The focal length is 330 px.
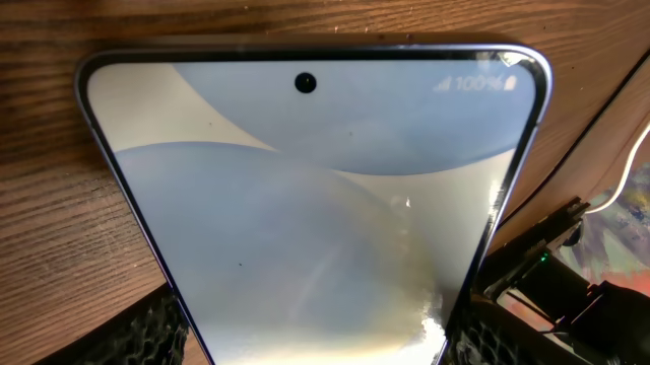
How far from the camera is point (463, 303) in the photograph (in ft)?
0.285

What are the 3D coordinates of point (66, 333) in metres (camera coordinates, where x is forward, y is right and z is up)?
(0.121, -0.096, -0.055)

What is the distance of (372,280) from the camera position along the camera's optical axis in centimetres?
7.4

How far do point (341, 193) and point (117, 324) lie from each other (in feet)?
0.174

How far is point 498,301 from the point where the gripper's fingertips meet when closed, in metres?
0.397

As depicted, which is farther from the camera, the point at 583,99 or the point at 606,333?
the point at 606,333

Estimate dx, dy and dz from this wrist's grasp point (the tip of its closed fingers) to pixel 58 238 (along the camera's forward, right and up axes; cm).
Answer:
(0.3, -7.9, 1.7)

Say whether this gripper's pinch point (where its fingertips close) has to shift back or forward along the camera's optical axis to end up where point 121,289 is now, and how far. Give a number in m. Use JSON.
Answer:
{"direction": "forward", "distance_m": 0.027}

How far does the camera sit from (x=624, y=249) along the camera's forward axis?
2.445 ft

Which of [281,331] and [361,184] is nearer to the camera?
[361,184]

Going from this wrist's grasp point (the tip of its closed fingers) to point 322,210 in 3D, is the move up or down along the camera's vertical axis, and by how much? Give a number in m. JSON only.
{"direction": "up", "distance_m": 0.029}

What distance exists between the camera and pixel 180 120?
0.174 ft

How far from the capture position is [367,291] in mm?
76

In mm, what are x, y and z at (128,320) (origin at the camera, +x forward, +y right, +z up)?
(68, -41, -29)

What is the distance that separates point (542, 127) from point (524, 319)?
0.854 feet

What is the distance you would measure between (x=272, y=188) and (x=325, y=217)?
0.012 meters

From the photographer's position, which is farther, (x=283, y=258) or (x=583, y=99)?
(x=583, y=99)

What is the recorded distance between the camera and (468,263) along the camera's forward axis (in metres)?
0.072

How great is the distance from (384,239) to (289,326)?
3.8cm

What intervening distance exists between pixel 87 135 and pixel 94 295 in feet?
0.216

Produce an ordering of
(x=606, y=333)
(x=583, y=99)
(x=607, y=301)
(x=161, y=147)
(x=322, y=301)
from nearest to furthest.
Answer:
(x=161, y=147) → (x=322, y=301) → (x=583, y=99) → (x=606, y=333) → (x=607, y=301)

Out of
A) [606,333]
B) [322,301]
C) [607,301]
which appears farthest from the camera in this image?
[607,301]

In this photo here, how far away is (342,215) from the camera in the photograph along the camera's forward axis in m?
0.064

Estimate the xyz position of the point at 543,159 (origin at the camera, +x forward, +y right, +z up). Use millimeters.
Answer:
(295, 197, 22)

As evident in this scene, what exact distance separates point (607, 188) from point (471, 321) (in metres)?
0.661

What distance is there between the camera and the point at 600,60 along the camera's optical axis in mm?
233

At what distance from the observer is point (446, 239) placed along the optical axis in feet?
0.221
